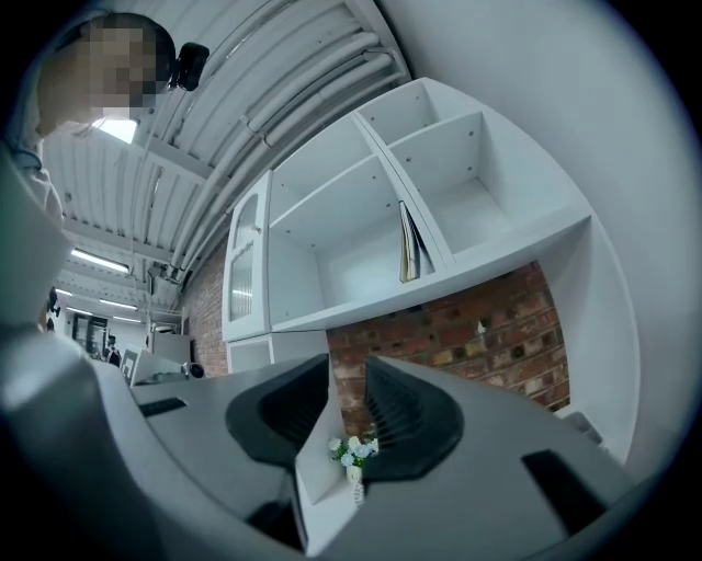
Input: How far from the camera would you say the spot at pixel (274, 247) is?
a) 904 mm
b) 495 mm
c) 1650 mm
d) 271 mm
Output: b) 495 mm
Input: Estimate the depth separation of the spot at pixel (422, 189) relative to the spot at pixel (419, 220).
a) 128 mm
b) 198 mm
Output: b) 198 mm
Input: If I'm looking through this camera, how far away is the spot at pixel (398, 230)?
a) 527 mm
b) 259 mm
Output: a) 527 mm
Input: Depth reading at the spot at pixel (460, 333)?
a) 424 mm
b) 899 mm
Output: a) 424 mm
